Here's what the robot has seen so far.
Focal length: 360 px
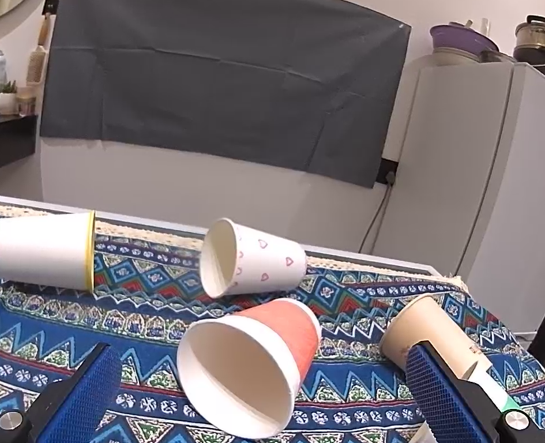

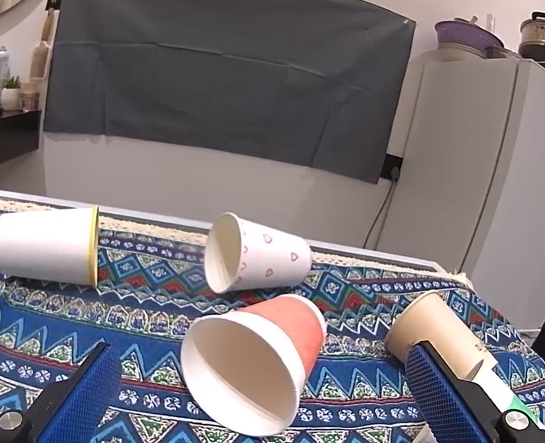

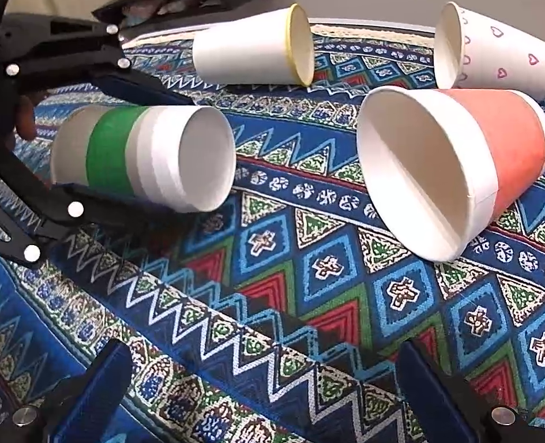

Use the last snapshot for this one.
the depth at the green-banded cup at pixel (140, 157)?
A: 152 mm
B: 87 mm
A

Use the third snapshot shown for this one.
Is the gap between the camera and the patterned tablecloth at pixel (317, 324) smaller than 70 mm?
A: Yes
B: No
B

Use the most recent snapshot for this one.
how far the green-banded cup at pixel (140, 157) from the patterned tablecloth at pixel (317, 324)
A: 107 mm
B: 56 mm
A

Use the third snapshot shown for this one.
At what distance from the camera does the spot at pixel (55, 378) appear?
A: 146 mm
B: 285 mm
A

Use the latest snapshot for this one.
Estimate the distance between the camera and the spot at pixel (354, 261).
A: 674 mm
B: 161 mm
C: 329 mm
B

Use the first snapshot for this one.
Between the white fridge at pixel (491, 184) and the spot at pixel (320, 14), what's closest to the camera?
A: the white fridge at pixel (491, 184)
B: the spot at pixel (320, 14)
A

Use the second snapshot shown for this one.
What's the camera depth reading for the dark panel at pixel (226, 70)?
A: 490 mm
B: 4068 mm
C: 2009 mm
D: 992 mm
D

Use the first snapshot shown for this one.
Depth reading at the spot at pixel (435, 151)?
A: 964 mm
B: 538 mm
A

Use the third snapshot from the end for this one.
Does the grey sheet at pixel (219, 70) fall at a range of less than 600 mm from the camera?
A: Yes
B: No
B

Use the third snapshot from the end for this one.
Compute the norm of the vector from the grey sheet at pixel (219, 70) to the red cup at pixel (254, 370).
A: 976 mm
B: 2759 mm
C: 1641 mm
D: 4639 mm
A

